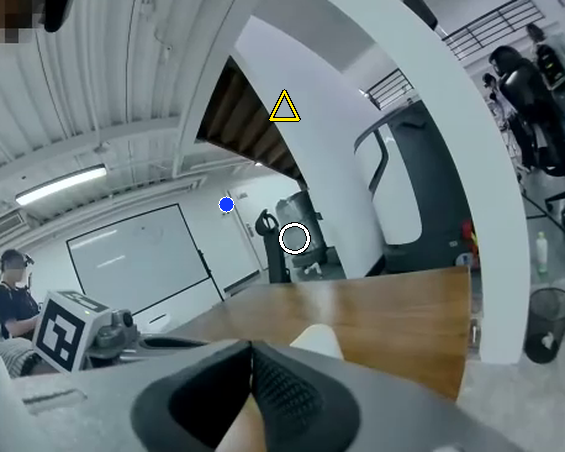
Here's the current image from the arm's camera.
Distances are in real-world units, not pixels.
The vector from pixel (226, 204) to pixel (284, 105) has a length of 2.8 metres.
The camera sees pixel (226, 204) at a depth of 3.9 metres.
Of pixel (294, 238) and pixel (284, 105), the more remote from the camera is pixel (294, 238).
